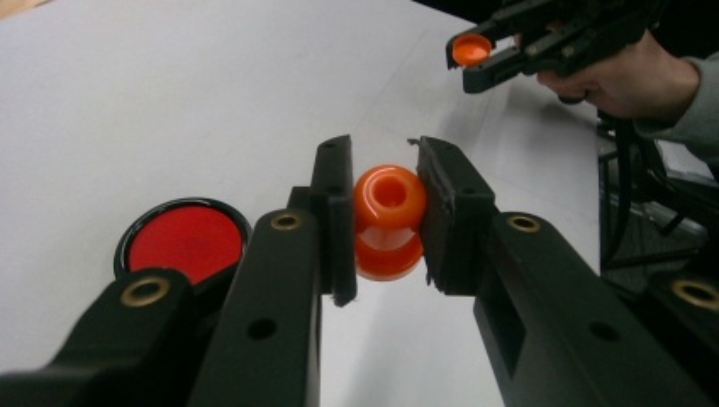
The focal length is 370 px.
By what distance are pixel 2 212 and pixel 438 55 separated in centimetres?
37.2

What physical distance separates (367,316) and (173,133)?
0.182 meters

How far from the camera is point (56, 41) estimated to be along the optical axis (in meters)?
0.290

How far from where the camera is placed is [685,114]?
0.957 ft

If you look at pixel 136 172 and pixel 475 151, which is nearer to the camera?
pixel 136 172

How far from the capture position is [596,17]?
0.243 metres

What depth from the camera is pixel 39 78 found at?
0.263 m

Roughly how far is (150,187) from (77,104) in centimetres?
9.5

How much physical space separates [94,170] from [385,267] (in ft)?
0.707

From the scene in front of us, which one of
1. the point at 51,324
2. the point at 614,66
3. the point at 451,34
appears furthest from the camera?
the point at 451,34

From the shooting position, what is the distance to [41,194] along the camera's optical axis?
210 millimetres

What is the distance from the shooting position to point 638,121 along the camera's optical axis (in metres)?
0.324

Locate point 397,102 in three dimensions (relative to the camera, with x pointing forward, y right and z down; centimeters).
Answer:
(32.4, 3.3, -8.9)

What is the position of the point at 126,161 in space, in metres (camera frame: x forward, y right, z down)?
(0.234, -0.149, -0.027)

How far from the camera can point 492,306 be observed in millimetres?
75

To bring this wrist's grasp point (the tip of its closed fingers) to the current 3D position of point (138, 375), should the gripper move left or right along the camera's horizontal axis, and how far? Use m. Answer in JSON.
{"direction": "left", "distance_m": 0.031}

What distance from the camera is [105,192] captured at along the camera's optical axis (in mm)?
218

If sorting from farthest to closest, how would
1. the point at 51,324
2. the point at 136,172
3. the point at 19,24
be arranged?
the point at 19,24 > the point at 136,172 > the point at 51,324

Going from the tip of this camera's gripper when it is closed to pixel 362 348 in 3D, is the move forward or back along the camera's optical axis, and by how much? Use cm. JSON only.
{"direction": "forward", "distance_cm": 8.3}

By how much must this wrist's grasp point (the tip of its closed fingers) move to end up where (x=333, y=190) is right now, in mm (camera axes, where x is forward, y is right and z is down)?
(-29, -10, 2)

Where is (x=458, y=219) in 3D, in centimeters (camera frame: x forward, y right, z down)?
(7.8, 2.1, 0.3)

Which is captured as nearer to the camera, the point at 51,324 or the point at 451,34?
the point at 51,324

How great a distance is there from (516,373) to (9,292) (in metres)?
0.226

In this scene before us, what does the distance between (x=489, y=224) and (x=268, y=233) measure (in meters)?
0.046

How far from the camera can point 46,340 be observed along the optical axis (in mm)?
167

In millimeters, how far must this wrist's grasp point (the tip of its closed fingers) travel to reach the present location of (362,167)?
163

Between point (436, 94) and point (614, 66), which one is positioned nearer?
point (614, 66)
